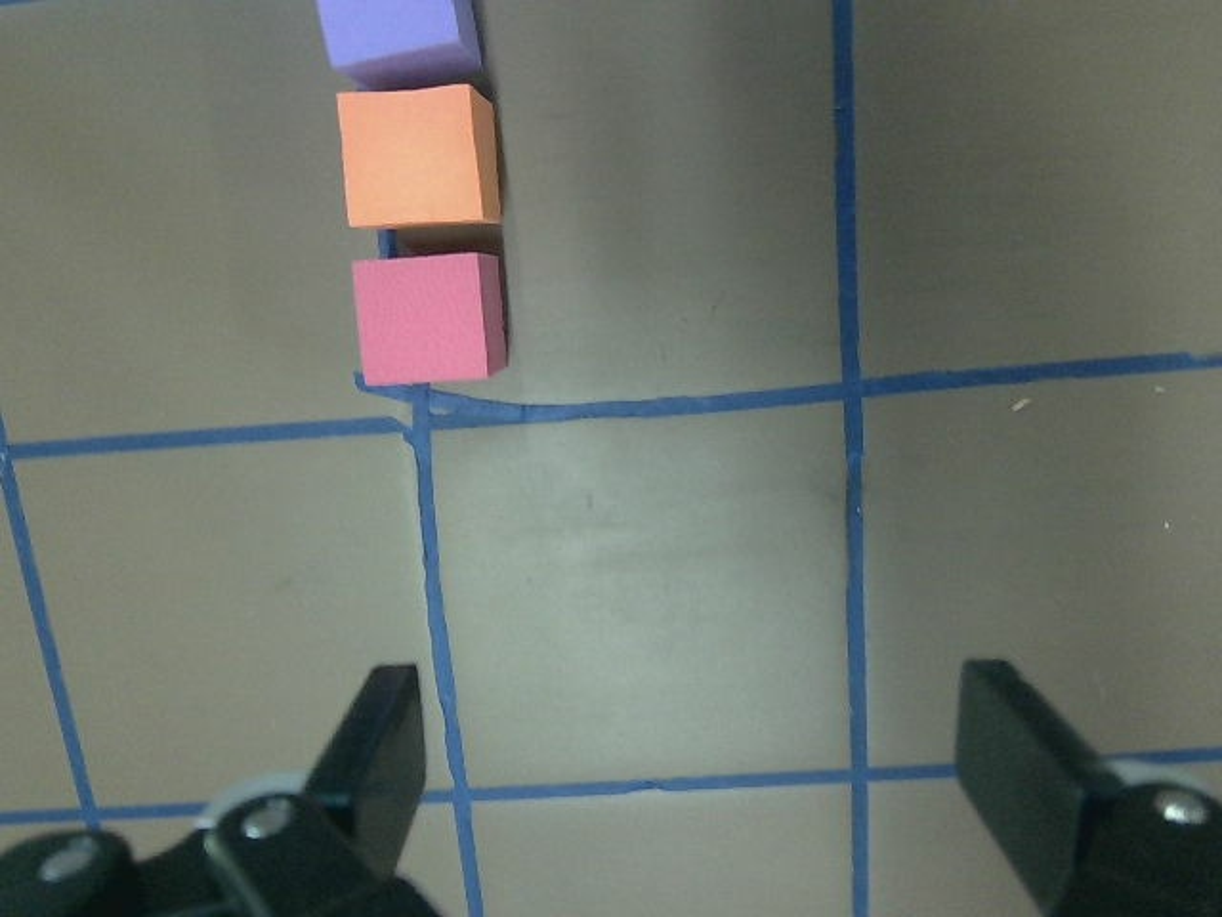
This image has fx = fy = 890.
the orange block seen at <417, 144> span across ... 7.1 centimeters
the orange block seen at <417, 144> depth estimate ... 41.7 centimeters
